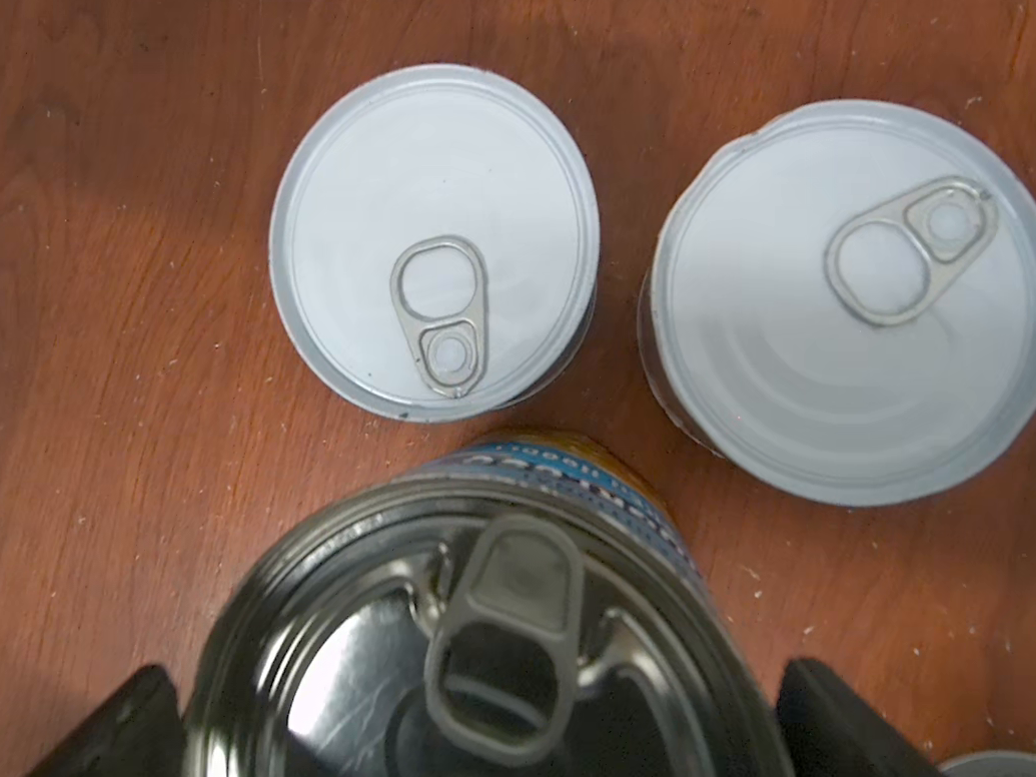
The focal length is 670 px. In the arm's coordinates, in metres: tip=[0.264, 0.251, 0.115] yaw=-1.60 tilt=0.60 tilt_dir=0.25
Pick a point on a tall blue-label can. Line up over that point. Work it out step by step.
Tall blue-label can: pixel (493, 729)
Spot straight below the gripper: (470, 701)
Offset right in the image: about 0.003 m
Offset up in the image: about -0.003 m
Image right, in the arm's axes = (cos(yaw), sin(yaw)) = (cos(-1.60), sin(-1.60)) = (-0.029, -1.000)
Image up, in the arm's axes = (-sin(yaw), cos(yaw)) = (1.000, -0.029)
Move = offset right * image right + offset up * image up = 0.003 * (-0.029, -1.000) + (-0.003) * (1.000, -0.029) = (-0.003, -0.003) m
Goal = tip + move = (0.264, 0.251) + (-0.003, -0.003) = (0.261, 0.248) m
Distance to move = sqrt((-0.003)^2 + (-0.003)^2) = 0.004 m
Lined up to begin with (within 0.02 m)? 0.004 < 0.02, so yes
